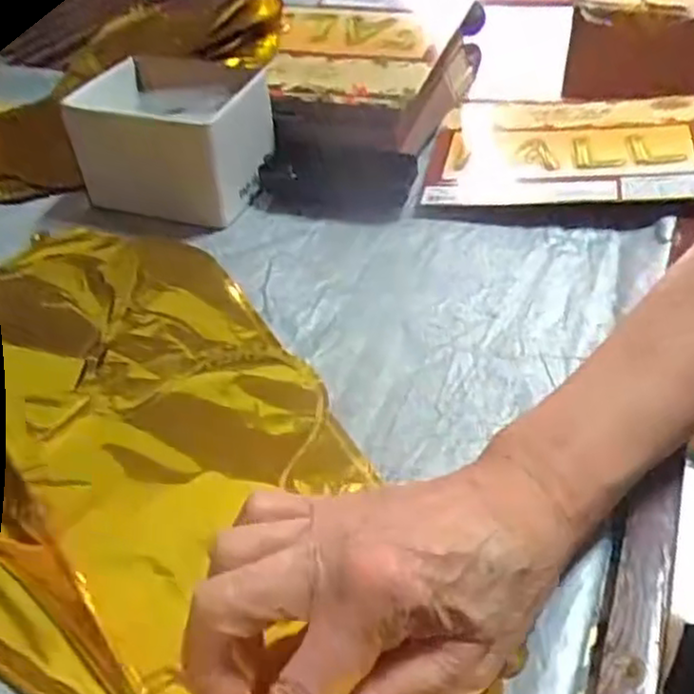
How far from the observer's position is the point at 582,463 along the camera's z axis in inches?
11.16

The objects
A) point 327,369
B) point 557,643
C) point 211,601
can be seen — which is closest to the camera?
point 211,601

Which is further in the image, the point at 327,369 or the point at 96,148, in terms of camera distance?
the point at 96,148

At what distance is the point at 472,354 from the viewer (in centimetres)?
40.7

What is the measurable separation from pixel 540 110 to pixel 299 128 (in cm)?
19.6

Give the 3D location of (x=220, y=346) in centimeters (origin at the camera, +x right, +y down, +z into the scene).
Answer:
(-7.1, 0.0, 41.9)

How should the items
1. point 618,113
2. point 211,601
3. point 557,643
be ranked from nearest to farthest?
point 211,601 → point 557,643 → point 618,113

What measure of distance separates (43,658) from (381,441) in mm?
174

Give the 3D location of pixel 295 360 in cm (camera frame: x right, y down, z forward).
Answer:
(-2.8, 0.8, 40.6)

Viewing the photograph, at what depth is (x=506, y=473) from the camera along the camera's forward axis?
288 millimetres

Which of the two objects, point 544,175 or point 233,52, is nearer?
point 544,175

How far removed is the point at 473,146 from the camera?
0.554m

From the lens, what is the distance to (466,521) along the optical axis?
0.875ft

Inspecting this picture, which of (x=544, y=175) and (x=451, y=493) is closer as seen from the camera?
(x=451, y=493)

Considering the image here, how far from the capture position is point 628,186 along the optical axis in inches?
19.24

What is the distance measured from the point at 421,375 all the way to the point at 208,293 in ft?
0.504

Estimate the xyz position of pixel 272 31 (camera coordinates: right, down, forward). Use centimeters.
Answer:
(-6.1, -25.6, 60.5)

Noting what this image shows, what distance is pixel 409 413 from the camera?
15.02 inches

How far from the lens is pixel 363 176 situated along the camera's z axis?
531 millimetres

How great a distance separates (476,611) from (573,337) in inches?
8.00

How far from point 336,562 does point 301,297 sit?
23.0cm

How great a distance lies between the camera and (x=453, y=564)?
0.252 metres

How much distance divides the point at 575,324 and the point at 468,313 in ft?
0.199
